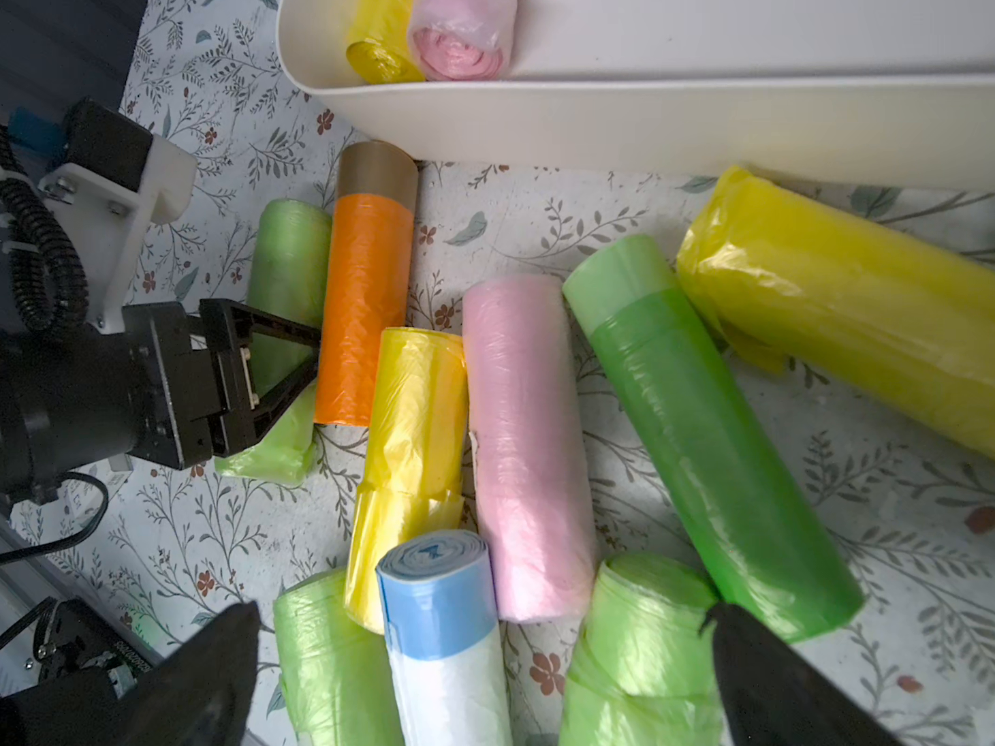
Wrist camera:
Compared with the pink roll near (525, 424), is the green roll near (761, 541) on the right or the left in the picture?
Options: left | right
right
Toward which side of the frame must the blue-and-white roll near (434, 575) be moved to get to the green roll near (761, 541)? Say left or right.
Options: left | right
right
In the wrist camera image, which vertical direction is the pink roll near (525, 424) from the blue-and-white roll near (434, 575)? Reply with down or up.
Options: up | down
up
On screen, must the green roll near (761, 541) move down or up to reach the pink roll near (525, 424)?
Options: up | down
up
Hey, can you tell me if the pink roll near (525, 424) is wider than 2.4 in?
Options: Yes | No
No
